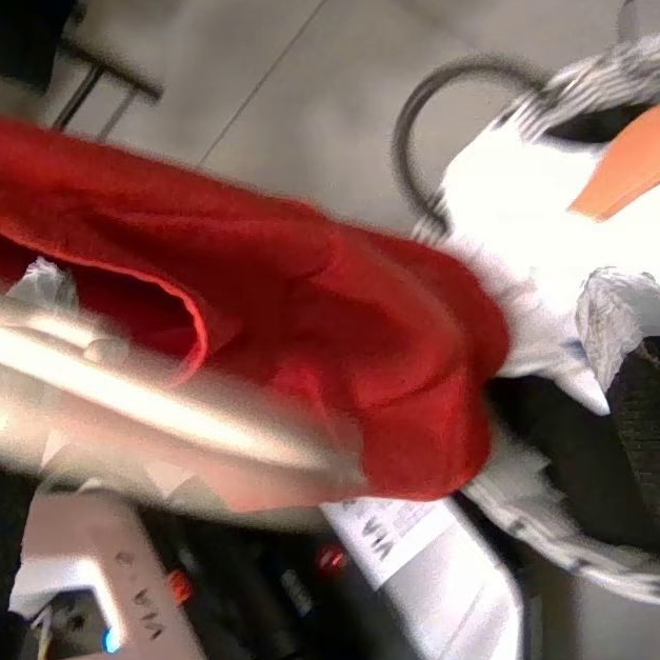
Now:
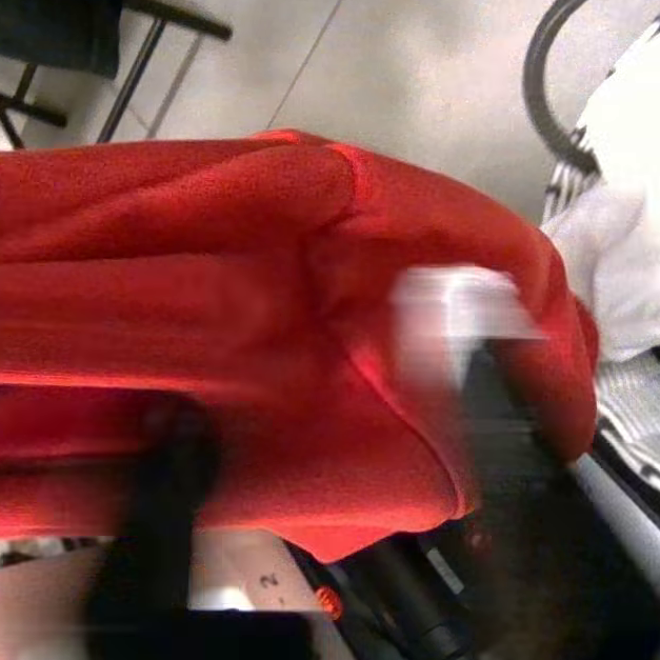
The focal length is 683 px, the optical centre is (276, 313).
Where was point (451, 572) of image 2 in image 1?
[301, 591]
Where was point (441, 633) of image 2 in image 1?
[282, 636]
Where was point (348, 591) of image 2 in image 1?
[201, 581]
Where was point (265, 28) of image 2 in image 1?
[193, 95]
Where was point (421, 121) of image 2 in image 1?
[328, 191]
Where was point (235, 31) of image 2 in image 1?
[165, 92]
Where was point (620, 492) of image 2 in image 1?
[451, 514]
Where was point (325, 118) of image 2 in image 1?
[239, 181]
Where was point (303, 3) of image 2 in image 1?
[231, 78]
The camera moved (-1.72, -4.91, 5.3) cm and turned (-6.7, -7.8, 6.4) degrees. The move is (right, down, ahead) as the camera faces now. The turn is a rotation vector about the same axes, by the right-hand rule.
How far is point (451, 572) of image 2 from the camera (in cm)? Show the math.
Match in image 1: (301, 591)
Lens distortion: small
Without the rotation = (301, 591) rotated by (6.7, 7.8, -6.4) degrees = (418, 496)
Shift in y = 496 - 572 = -76 px
Pixels from centre = 496 - 313 = 183 px
Depth = (focal length × move down - pixels from centre × move ahead) / shift = (683 × (-4.91) - 183 × 5.3) / (-76) = (-3353.53 - 969.9) / (-76) = -4323.43 / (-76) = 56.9 cm
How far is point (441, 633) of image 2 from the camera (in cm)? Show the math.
Match in image 1: (282, 636)
Lens distortion: small
Without the rotation = (282, 636) rotated by (6.7, 7.8, -6.4) degrees = (404, 539)
Shift in y = 539 - 633 = -94 px
Pixels from centre = 539 - 313 = 226 px
Depth = (focal length × move down - pixels from centre × move ahead) / shift = (683 × (-4.91) - 226 × 5.3) / (-94) = (-3353.53 - 1197.8) / (-94) = -4551.33 / (-94) = 48.4 cm
